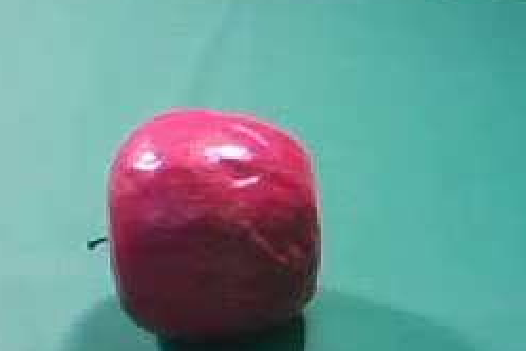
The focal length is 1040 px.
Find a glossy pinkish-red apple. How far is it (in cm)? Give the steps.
Location: (216, 220)
Edges: (213, 113), (213, 339)
Span in the image = 339 - 113 = 226 px
Actual span ~ 7.5 cm
Depth = focal length * actual span / span in the image = 1040 * 7.5 / 226 = 34.5 cm
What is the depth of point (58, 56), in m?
0.564
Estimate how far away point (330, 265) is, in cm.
41.8
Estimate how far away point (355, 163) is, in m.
0.485
